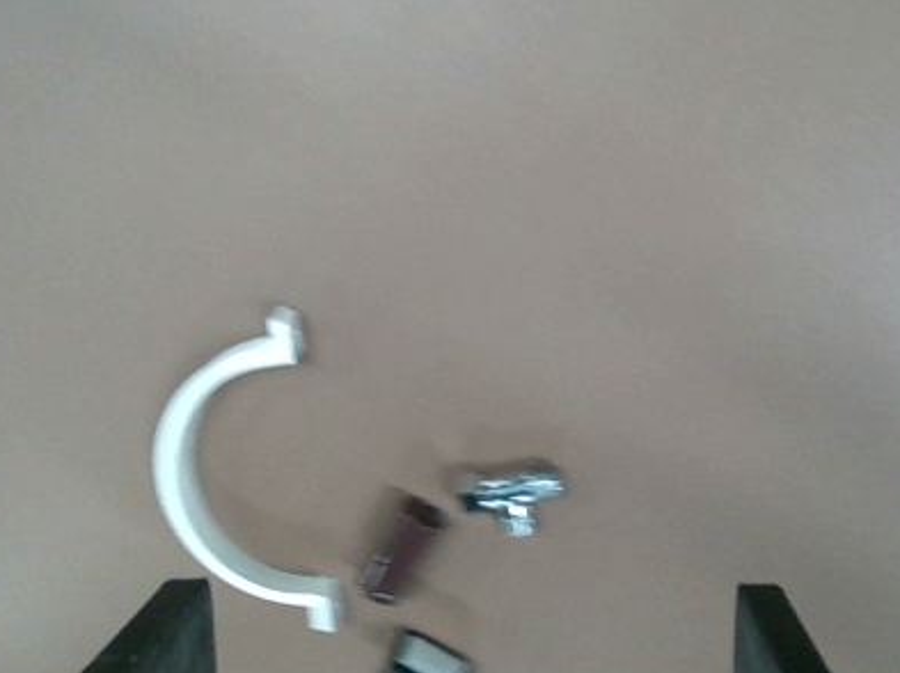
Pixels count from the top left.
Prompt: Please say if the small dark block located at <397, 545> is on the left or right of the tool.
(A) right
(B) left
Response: (B)

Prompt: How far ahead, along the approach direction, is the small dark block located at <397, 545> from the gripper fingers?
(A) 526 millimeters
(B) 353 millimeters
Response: (B)

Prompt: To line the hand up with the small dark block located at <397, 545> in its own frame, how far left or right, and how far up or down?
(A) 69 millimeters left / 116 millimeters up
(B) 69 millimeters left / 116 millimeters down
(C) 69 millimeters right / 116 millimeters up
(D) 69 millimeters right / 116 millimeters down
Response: (B)

